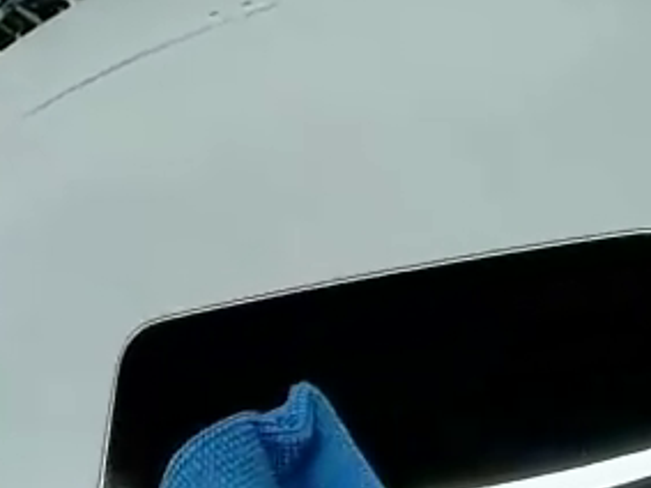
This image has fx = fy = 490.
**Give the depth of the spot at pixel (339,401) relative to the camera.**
147 millimetres

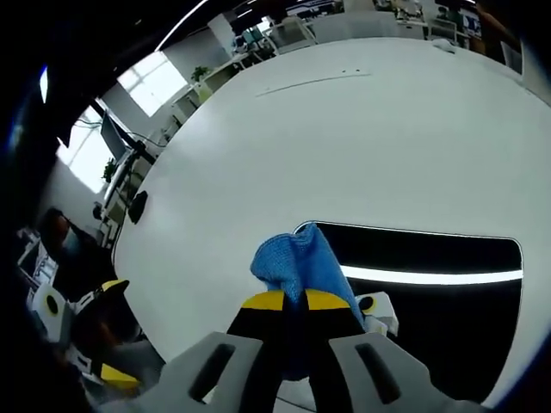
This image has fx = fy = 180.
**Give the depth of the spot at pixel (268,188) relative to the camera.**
206 millimetres

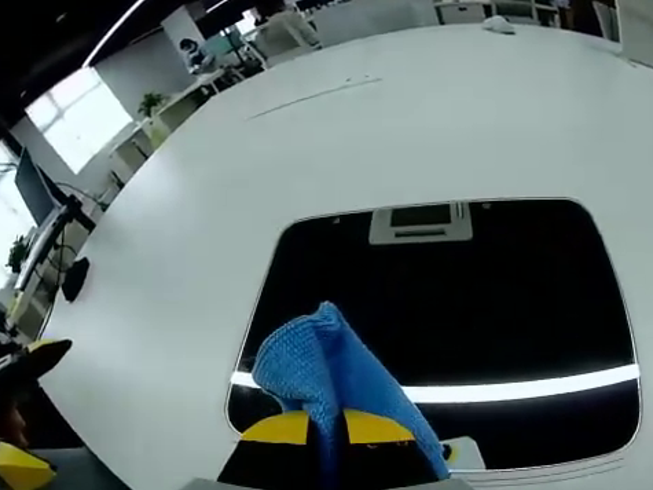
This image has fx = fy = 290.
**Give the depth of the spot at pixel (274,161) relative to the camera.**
328 millimetres

